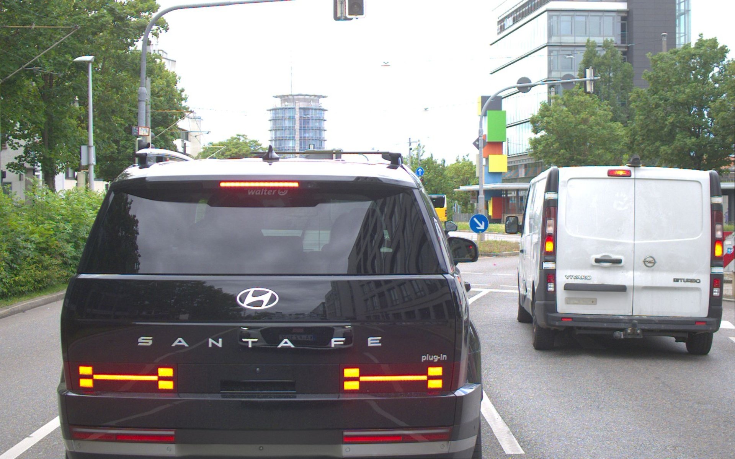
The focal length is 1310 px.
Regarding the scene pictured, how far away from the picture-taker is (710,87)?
64.5 meters

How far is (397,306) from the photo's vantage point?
5174mm

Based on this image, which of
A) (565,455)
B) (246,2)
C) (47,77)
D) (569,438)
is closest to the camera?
(565,455)

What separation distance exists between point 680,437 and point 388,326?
4.16 metres

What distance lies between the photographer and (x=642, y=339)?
12820 millimetres

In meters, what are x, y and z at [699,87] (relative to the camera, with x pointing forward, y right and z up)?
(65.51, 16.69, 6.82)

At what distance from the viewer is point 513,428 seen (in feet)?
29.5

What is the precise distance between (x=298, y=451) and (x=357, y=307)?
71 centimetres

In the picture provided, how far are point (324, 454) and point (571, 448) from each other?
357 cm

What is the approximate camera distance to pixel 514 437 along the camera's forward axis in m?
8.67

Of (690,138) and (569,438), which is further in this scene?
(690,138)

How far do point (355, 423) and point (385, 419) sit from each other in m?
0.13

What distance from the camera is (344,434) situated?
5151 millimetres

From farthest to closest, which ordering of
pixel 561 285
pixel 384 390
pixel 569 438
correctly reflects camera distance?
1. pixel 561 285
2. pixel 569 438
3. pixel 384 390

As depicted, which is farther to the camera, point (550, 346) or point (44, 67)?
point (44, 67)

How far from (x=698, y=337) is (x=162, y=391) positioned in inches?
347

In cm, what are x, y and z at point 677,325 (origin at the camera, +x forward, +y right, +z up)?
(1285, 306, -98)

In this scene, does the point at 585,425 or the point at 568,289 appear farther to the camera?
the point at 568,289

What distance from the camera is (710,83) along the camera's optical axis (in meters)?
65.9

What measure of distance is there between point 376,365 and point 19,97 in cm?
4517

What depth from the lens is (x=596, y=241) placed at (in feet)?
42.7

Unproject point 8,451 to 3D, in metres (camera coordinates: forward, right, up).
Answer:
(8.21, -2.23, -1.41)

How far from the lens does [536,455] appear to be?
26.3ft
